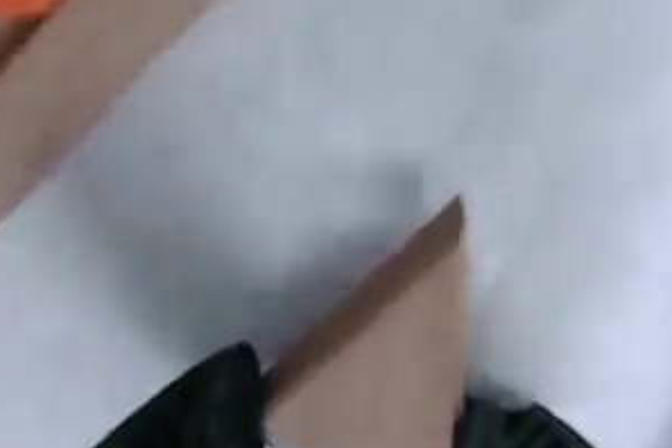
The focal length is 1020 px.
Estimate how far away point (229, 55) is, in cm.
10.2
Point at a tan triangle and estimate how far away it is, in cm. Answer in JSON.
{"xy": [385, 324], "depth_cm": 10.4}
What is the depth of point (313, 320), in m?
0.12
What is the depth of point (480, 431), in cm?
11.0
